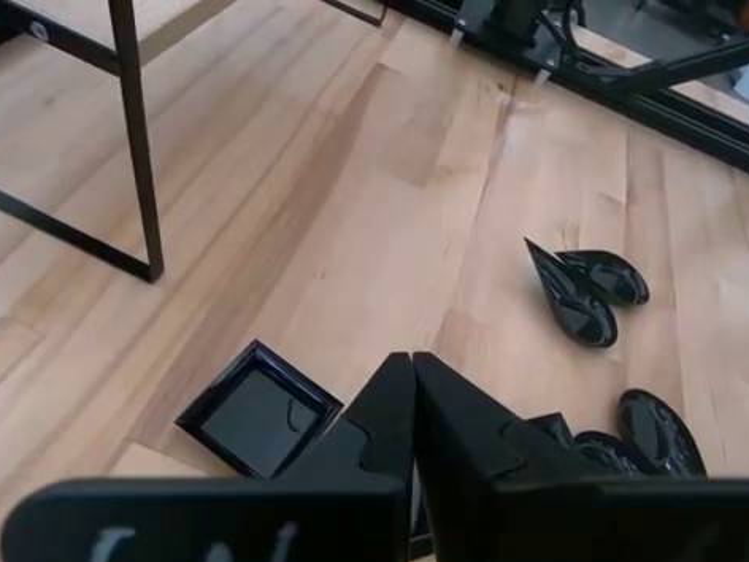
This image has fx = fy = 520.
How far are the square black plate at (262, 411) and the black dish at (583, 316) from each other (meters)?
0.236 m

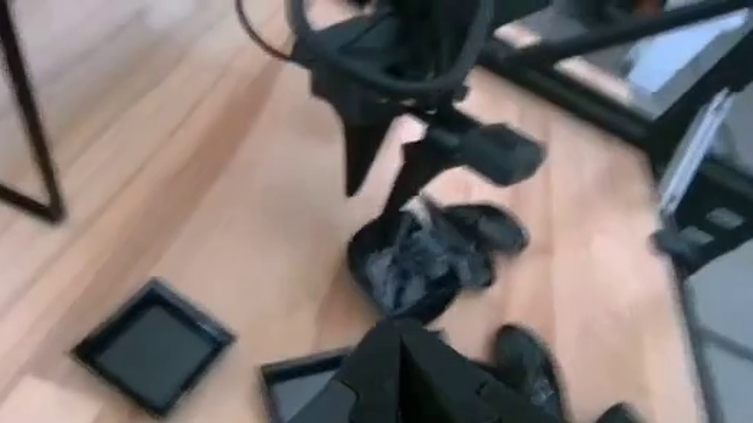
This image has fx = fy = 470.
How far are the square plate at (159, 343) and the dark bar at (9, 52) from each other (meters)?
0.156 m

